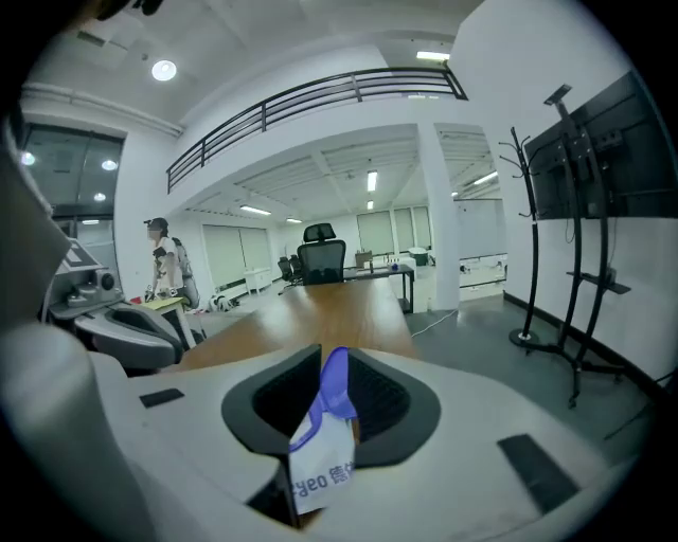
**Question:** Which one is more distant from the lens: pixel (367, 291) or pixel (343, 332)?
**Answer:** Pixel (367, 291).

**Question:** Find the distance between pixel (438, 158) and the camera.
**Answer:** 1.45 meters.

**Question:** Which is nearer to the camera, would you say: pixel (421, 327) or pixel (203, 278)?
**Answer:** Pixel (421, 327).

**Question:** What is the direct line distance between pixel (439, 333) and pixel (343, 332)?
**Answer:** 1.41 meters.

**Question:** Which has more distance from the camera: pixel (394, 180) or pixel (439, 333)?
**Answer:** Pixel (394, 180).

**Question:** Can you measure pixel (394, 180) to pixel (203, 278)?
**Answer:** 5.83 meters.

